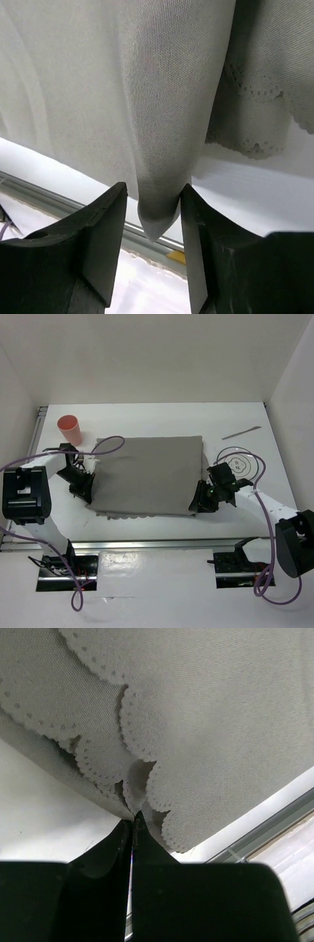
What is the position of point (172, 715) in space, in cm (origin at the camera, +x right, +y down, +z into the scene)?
(0.8, -3.4, 12.6)

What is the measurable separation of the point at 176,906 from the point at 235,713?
0.434 ft

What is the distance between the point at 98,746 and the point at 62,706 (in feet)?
0.079

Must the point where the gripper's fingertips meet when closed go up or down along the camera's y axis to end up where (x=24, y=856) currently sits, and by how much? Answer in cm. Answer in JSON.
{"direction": "down", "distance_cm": 2.4}

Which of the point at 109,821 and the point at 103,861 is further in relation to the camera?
the point at 109,821

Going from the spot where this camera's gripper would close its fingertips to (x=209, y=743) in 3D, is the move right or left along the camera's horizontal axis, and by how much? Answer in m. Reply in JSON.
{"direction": "right", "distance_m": 0.043}

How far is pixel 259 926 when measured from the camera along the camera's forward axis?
1.17 inches

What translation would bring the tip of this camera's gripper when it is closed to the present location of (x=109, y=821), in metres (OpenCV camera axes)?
(-0.016, 0.005, 0.012)

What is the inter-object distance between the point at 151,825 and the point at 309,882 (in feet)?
1.729

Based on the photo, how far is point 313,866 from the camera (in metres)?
0.466

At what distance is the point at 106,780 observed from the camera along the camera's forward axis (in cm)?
13.2

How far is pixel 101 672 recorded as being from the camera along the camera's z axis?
0.100 m

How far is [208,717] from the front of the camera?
0.449ft

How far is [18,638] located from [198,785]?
11.5cm

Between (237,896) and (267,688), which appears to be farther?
(267,688)

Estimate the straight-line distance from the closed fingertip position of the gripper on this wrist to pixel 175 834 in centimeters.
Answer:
4.1

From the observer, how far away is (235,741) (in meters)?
0.154

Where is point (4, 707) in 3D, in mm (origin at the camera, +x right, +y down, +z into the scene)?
(-58, -30, 95)

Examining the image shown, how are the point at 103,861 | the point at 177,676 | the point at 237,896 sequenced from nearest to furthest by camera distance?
the point at 237,896
the point at 103,861
the point at 177,676

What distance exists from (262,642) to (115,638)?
0.075 m

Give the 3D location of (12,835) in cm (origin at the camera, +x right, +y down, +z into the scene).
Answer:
(-7.8, 2.7, 13.3)

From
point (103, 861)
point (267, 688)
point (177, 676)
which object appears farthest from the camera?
point (267, 688)

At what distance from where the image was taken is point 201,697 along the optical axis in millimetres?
129

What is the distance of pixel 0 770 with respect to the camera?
0.108 metres

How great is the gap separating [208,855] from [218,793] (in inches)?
4.40

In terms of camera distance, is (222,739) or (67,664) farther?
(222,739)

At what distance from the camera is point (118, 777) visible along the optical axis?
134mm
